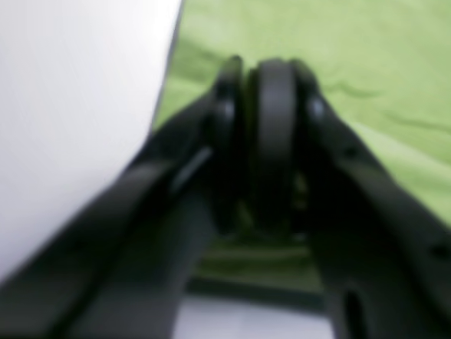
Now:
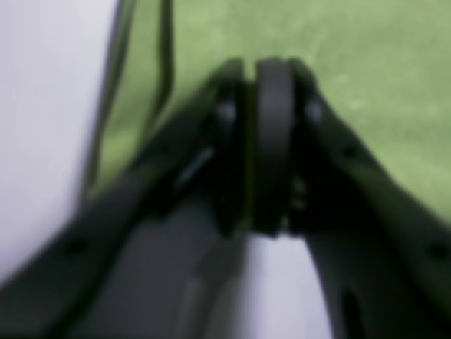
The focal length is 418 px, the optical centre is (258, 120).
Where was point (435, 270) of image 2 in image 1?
on the gripper
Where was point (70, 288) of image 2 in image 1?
on the gripper
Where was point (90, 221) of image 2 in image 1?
on the gripper
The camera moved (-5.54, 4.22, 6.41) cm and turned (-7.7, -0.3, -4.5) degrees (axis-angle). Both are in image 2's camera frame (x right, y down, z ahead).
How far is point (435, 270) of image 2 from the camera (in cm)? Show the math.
Match in image 1: it moves with the camera, so can't triangulate
Depth by eye ≈ 5.9 cm
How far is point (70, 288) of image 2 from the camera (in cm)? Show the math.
Match in image 1: it moves with the camera, so can't triangulate
Depth by eye ≈ 5.5 cm
